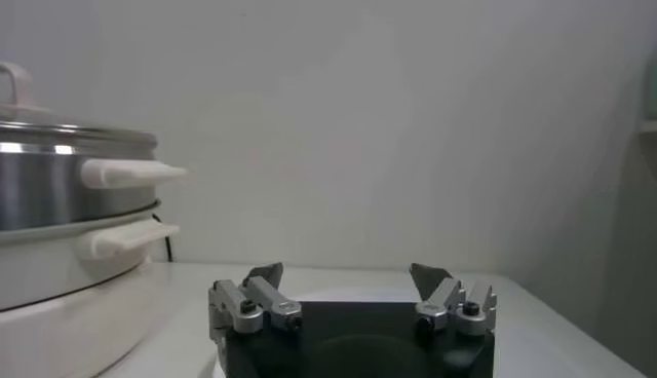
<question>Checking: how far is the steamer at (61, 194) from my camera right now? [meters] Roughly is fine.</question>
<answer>Approximately 0.26 meters.</answer>
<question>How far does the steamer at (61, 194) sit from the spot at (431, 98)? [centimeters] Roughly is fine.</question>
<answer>Approximately 55 centimeters.</answer>
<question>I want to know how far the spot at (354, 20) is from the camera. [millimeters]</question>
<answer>Approximately 592 millimeters.</answer>
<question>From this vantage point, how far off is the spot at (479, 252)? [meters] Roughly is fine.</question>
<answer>Approximately 0.64 meters.</answer>
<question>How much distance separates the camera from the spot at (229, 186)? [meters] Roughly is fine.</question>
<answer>Approximately 0.63 meters.</answer>
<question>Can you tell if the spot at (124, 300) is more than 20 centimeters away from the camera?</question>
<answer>Yes.</answer>
